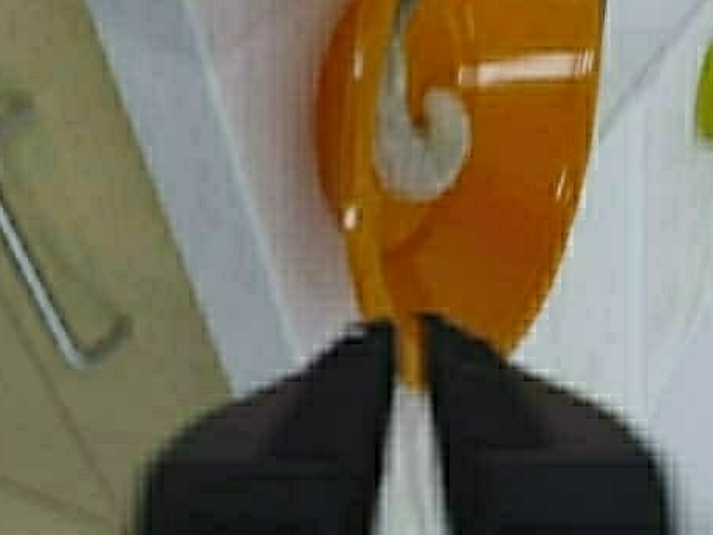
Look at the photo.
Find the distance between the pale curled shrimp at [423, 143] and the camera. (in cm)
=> 32.5 cm
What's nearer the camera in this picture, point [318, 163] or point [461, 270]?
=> point [318, 163]
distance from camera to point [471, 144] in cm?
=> 36.2 cm
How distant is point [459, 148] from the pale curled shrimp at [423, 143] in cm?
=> 2.2 cm
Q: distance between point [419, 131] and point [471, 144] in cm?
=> 3.7 cm
